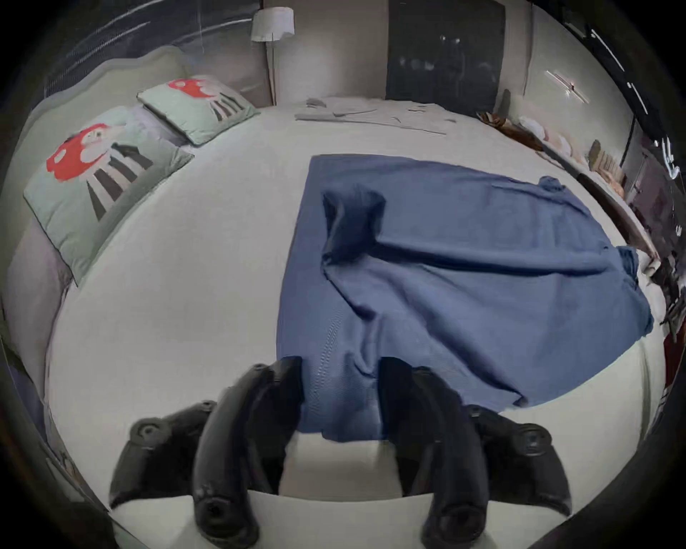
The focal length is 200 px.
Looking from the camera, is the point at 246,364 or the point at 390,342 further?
the point at 390,342

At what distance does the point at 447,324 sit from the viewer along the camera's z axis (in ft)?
0.469

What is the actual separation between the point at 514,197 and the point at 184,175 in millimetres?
613

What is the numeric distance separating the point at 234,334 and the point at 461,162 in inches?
15.55

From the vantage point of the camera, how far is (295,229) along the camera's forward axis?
0.181m

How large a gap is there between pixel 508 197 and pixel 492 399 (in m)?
0.263

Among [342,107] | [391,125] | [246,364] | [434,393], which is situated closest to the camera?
[434,393]

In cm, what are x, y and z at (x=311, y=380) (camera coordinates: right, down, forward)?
(-2.2, 7.3, 12.7)

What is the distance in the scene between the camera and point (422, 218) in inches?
7.21

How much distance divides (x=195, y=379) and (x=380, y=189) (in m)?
0.245

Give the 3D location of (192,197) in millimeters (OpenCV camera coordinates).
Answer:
(-235, -120, 245)

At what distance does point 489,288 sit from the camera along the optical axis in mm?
164

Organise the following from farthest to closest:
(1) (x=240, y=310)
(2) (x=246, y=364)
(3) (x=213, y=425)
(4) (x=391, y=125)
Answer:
(4) (x=391, y=125)
(1) (x=240, y=310)
(2) (x=246, y=364)
(3) (x=213, y=425)

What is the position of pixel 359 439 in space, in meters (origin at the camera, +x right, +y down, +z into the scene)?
(0.011, 0.111, 0.107)

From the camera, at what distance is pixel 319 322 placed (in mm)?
154

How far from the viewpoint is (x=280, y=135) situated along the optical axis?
1.254 feet

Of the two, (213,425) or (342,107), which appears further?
(342,107)

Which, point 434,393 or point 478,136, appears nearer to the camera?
point 434,393

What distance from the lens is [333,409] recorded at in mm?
116

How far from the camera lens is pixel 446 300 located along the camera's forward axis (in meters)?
0.155

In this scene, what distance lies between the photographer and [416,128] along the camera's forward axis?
39.6 cm

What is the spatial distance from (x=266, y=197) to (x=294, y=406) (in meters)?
0.213
